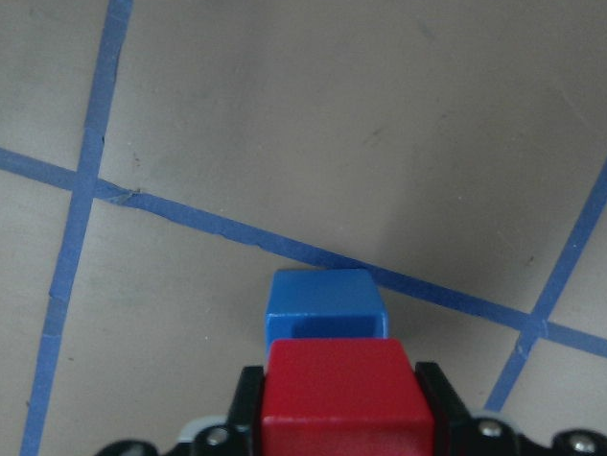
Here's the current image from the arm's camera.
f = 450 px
How far does the camera sit from the point at (479, 249), in m? Number only.
0.220
distance from camera to the point at (283, 255), in m? Number only.
0.221
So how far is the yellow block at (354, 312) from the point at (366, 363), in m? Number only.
Can't see any yellow block
Find a blue block and give the pixel.
(322, 302)
Can the camera see the red block right now? Answer yes or no.
Yes
